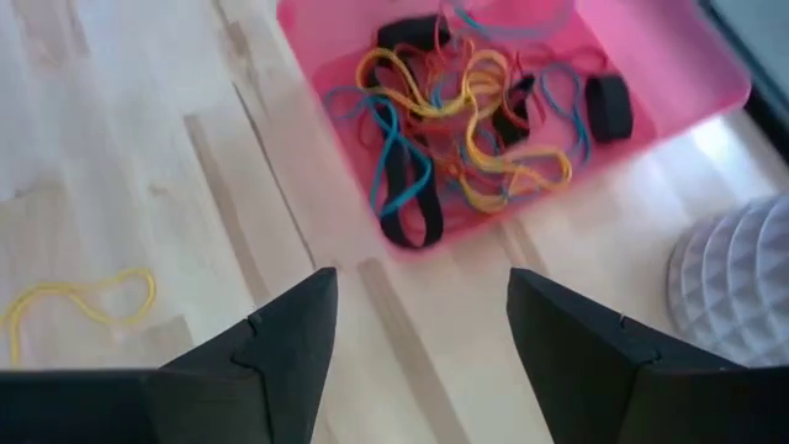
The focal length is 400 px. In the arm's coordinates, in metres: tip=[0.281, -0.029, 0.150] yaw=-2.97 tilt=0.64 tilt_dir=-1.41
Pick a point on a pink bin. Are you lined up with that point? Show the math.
Pink bin: pixel (667, 51)
Spot straight below the gripper: (406, 318)
Offset right in the picture ~ 0.221 m
Offset up in the picture ~ 0.216 m
Picture right, in the arm's axes = (cos(yaw), sin(yaw)) = (cos(-2.97), sin(-2.97)) = (-0.985, -0.171)
Picture up, in the arm's axes = (-sin(yaw), cos(yaw)) = (0.171, -0.985)
Move = offset right * picture right + offset up * picture up = 0.221 * (-0.985, -0.171) + 0.216 * (0.171, -0.985) = (-0.181, -0.251) m
New position = tip + move = (0.281, -0.029) + (-0.181, -0.251) = (0.100, -0.280) m
Distance to move = sqrt((-0.181)**2 + (-0.251)**2) = 0.309 m
Lined up (within 0.02 m)? 0.309 >= 0.02, so no
